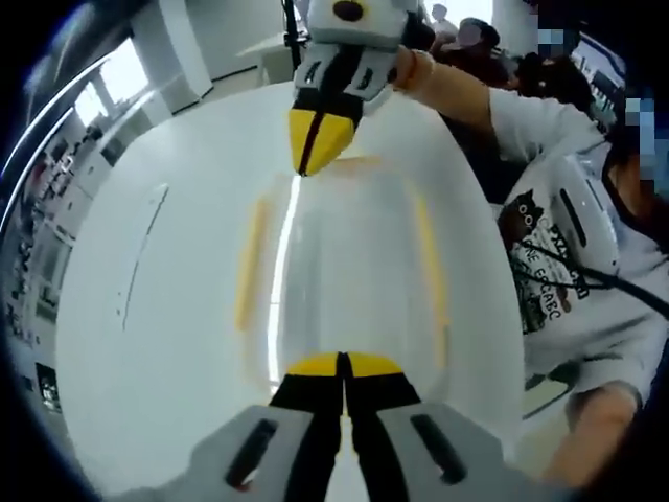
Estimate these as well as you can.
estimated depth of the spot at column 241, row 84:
265 centimeters
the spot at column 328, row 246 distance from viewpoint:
25 centimeters
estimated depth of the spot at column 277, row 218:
27 centimeters
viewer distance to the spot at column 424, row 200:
27 centimeters
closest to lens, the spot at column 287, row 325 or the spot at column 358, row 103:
the spot at column 358, row 103
